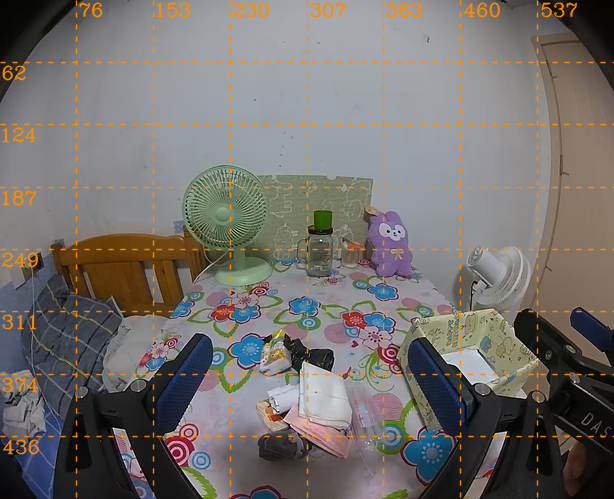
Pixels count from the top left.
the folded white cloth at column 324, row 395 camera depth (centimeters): 26.8
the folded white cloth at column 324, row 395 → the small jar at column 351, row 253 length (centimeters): 51.7
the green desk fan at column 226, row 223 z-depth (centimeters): 51.8
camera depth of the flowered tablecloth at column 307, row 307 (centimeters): 54.3
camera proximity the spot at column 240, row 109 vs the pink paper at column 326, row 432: pink paper at column 326, row 432
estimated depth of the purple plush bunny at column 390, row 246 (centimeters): 68.5
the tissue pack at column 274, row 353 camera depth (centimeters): 35.5
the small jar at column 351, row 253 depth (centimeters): 72.9
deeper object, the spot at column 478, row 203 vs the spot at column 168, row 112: spot at column 478, row 203
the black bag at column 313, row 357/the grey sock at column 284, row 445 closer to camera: grey sock
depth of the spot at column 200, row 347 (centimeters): 9.8
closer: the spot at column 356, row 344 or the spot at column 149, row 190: spot at column 356, row 344
